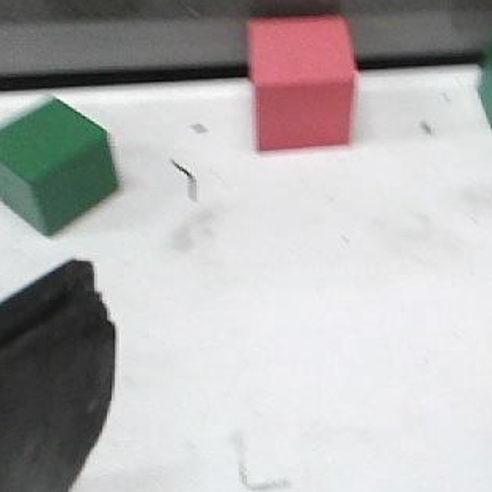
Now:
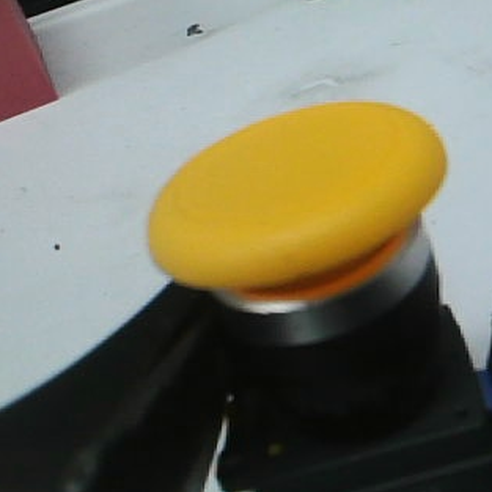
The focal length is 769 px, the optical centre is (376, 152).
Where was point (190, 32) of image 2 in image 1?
[424, 130]
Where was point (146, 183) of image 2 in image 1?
[390, 221]
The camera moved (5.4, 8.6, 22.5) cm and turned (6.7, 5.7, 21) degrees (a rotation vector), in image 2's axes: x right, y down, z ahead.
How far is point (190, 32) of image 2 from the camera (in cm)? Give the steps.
Match in image 1: (424, 130)
Lens distortion: small
Without the rotation = (424, 130) rotated by (-6.7, -5.7, -21) degrees = (354, 216)
Parallax in y = 216 - 32 = 184 px
Pixels from centre = 216 - 152 = 64 px
Depth = (focal length * move down - pixels from centre * move ahead) / parallax = (769 * 8.6 - 64 * 22.5) / 184 = (6613.4 - 1440) / 184 = 5173.4 / 184 = 28.1 cm
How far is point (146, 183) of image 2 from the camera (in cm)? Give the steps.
Match in image 1: (390, 221)
Lens distortion: small
Without the rotation = (390, 221) rotated by (-6.7, -5.7, -21) degrees = (355, 315)
Parallax in x = 355 - 146 = 209 px
Pixels from centre = 355 - 376 = -21 px
Depth = (focal length * move right - pixels from centre * move ahead) / parallax = (769 * 5.4 - (-21) * 22.5) / 209 = (4152.6 - (-472.5)) / 209 = 4625.1 / 209 = 22.1 cm
